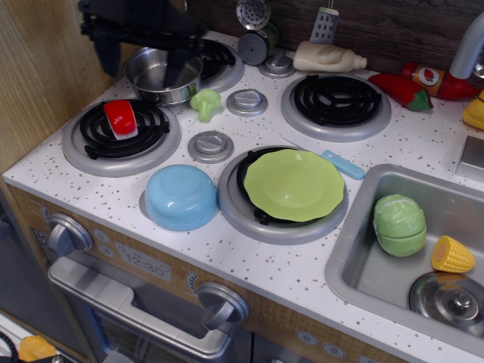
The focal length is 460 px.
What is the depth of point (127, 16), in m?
0.359
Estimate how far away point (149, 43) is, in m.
0.391
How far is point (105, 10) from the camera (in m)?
0.368
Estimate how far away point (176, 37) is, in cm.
38.5
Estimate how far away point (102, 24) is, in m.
0.375
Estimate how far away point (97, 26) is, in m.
0.376
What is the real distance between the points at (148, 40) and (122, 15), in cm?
2.9
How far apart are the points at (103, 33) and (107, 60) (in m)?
0.028
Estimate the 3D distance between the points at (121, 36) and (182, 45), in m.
0.052
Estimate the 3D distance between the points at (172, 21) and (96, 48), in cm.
6.9
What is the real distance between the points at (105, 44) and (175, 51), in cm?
5.8
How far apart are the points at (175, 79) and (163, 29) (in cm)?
5.3
